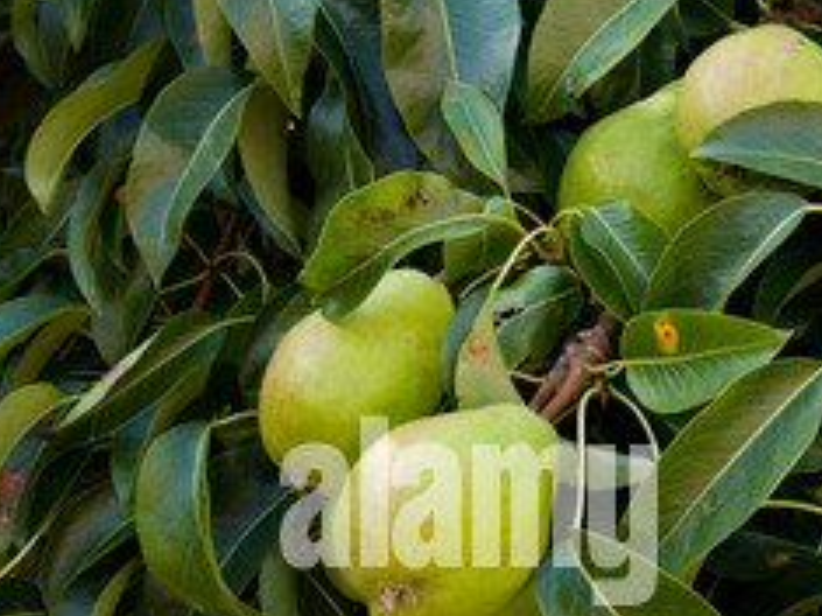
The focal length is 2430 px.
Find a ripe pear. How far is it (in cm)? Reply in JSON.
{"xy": [445, 516], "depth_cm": 69.9}
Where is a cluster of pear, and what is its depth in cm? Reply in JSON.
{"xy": [417, 488], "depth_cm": 70.3}
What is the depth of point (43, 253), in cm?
96.1
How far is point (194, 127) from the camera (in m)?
0.840
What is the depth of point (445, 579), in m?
0.705
